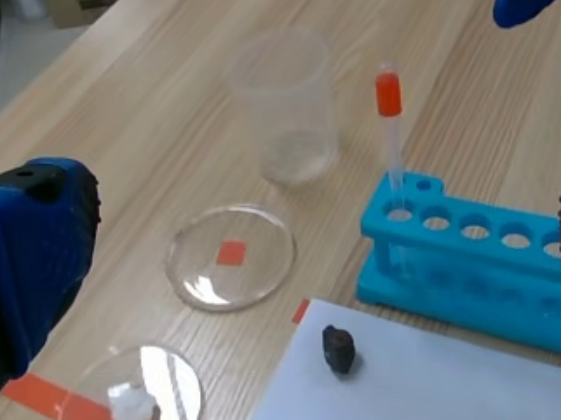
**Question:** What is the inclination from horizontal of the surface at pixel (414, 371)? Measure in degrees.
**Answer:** 1

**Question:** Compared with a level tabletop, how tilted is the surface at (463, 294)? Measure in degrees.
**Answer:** 28

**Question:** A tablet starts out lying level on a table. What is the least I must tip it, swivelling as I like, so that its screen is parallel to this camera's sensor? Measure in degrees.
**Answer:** 44

